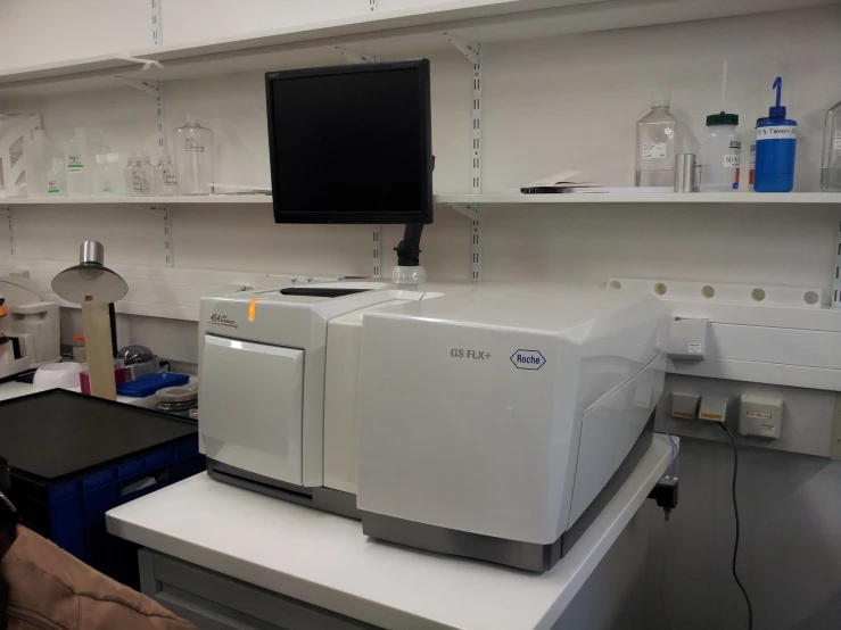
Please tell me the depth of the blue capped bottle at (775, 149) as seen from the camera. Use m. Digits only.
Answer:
2.11
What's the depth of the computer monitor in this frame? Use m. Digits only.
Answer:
2.30
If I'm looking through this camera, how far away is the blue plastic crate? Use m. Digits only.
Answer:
1.99
